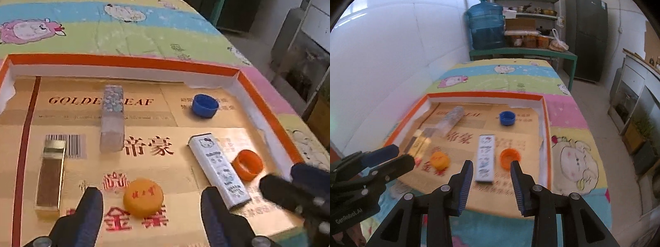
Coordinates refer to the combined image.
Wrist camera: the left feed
nearest pick (the gold box at [50, 178], the white Hello Kitty box at [220, 166]):
The gold box.
the yellow-orange cap at [143, 197] grasp width:
0.031 metres.
the orange cap at [249, 165] distance from lens:
0.242 metres.
the blue cap at [204, 106] observed depth:
0.295 metres.
